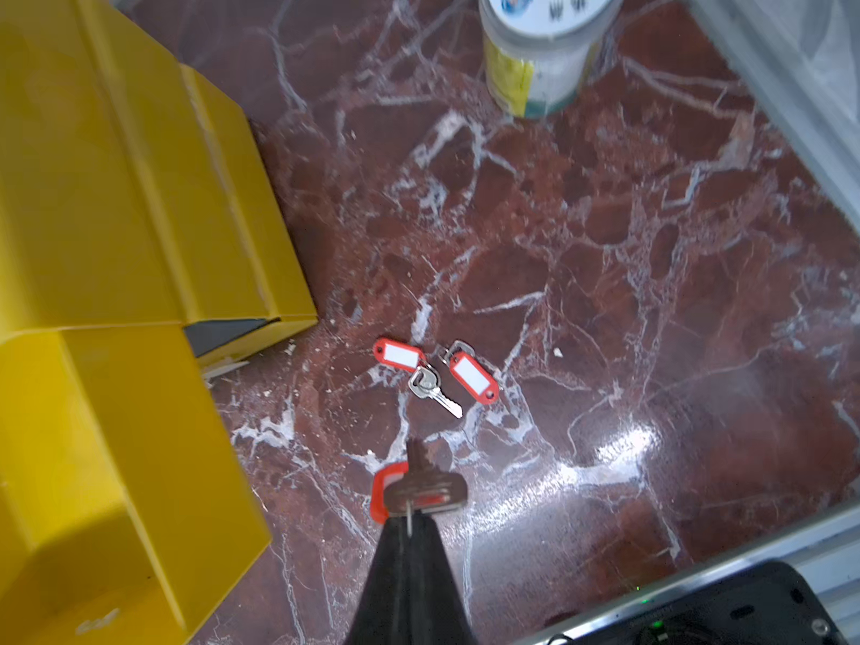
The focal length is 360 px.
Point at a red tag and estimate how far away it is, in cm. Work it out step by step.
Pixel: (392, 352)
Edges: (373, 347), (424, 363)
Size in pixels = √((424 − 373)² + (363 − 347)²) = 53 px
Physical size ≈ 4.9 cm
Distance = focal length × physical size / size in pixels = 360 × 4.9 / 53 = 33.3 cm
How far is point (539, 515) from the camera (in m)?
0.30
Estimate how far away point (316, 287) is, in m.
0.35
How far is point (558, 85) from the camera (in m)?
0.25
